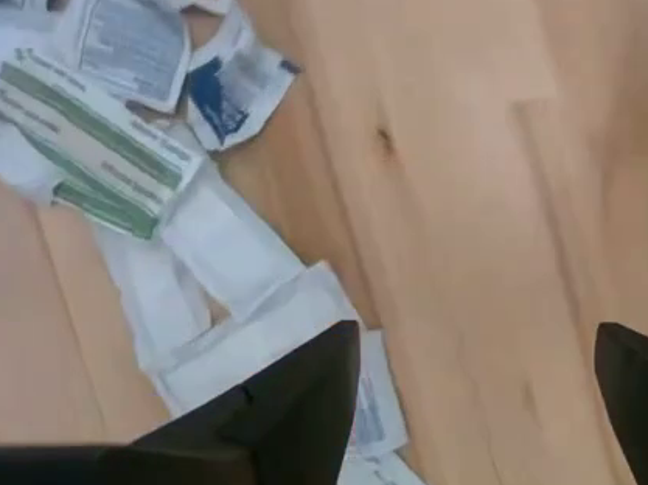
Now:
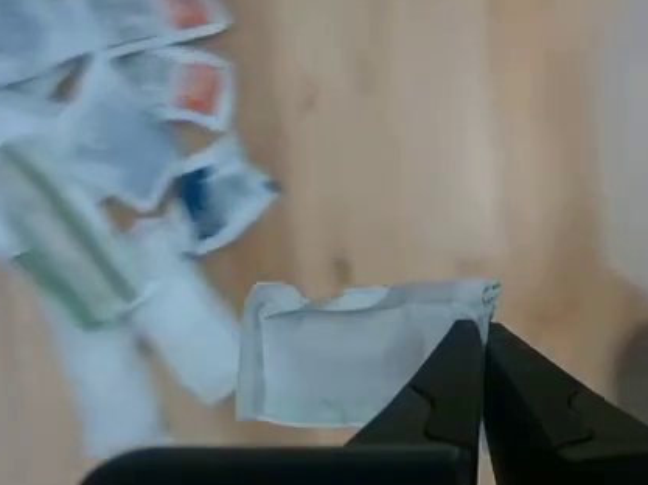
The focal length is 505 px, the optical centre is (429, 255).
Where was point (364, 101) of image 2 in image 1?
out of view
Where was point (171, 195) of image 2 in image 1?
[186, 91]
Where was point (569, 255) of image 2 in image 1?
[635, 81]
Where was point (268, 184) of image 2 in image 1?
[286, 65]
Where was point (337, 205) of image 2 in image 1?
[369, 71]
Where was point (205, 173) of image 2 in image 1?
[219, 63]
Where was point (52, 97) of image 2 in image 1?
[46, 5]
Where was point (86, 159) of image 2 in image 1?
[94, 65]
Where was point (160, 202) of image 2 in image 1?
[178, 100]
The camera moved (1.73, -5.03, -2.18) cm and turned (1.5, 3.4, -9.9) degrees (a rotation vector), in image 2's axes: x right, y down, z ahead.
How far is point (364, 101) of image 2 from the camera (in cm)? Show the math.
In image 1: out of view, so can't triangulate
Depth: about 22.3 cm
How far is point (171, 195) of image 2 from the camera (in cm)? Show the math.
In image 1: (186, 91)
Lens distortion: small
With the camera's turn undone = (186, 91) rotated by (-1.5, -3.4, 9.9) degrees = (182, 58)
Parallax in y = 58 - 195 = -137 px
Pixels from centre = 58 - 255 = -197 px
Depth = (focal length * move down - pixels from centre * move ahead) / parallax = (505 * (-5.03) - (-197) * (-2.18)) / (-137) = (-2540.15 - 429.46) / (-137) = -2969.61 / (-137) = 21.7 cm
